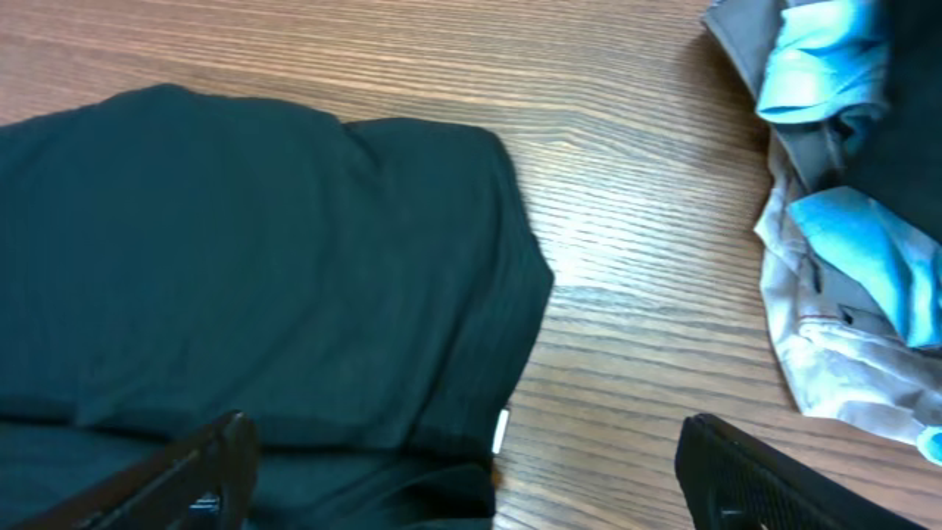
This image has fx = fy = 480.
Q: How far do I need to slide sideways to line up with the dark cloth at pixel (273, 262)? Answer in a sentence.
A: Taken left-right from the claw, the dark cloth at pixel (273, 262) is located 12.9 cm left.
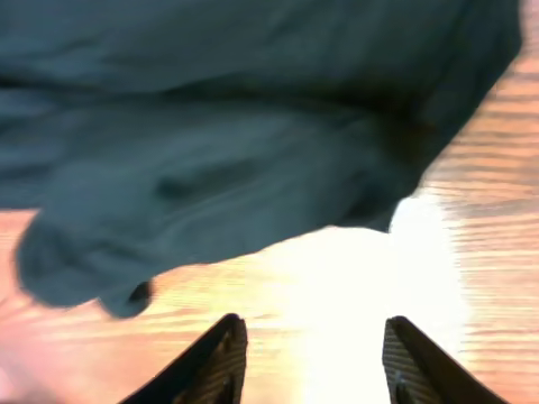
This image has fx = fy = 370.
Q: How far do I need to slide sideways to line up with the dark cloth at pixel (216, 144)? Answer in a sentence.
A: Taken left-right from the claw, the dark cloth at pixel (216, 144) is located 5.2 cm left.
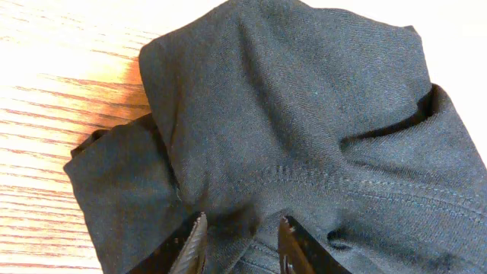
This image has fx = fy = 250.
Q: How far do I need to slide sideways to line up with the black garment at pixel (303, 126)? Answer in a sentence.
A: Taken left-right from the claw, the black garment at pixel (303, 126) is located 2.4 cm right.
